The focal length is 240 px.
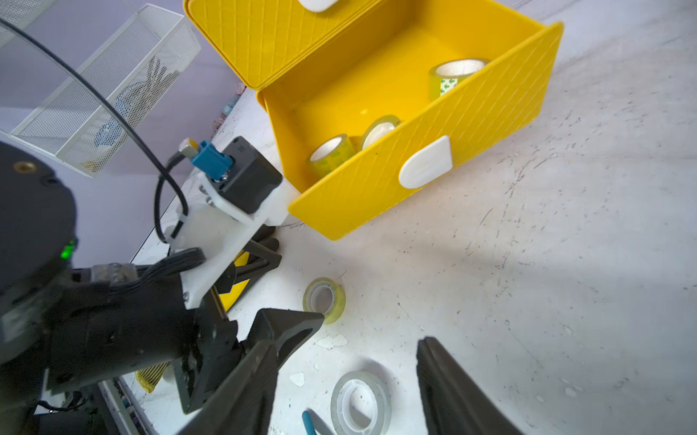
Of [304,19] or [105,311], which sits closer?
[105,311]

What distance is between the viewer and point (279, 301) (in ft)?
0.966

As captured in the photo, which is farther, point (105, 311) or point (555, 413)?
point (555, 413)

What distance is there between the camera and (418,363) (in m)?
0.089

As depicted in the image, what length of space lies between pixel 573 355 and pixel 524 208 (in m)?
0.110

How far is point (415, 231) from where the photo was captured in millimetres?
259

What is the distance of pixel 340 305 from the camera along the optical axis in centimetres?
25.0

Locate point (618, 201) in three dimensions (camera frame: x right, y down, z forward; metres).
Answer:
(0.220, -0.008, 0.195)

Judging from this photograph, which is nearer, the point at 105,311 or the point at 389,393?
the point at 105,311

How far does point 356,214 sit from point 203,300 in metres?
0.113

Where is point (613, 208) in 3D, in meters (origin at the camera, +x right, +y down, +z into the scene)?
(0.215, -0.003, 0.194)

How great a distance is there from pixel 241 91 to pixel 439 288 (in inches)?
29.58

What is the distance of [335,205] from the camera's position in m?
0.172

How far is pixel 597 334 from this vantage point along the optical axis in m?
0.167

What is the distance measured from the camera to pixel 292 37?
0.684ft

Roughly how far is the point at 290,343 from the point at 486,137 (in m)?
0.203

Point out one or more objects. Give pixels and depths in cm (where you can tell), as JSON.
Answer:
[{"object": "clear roll", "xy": [360, 402]}, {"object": "open yellow drawer", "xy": [472, 124], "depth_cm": 15.8}]

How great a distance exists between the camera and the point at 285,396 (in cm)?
23.9
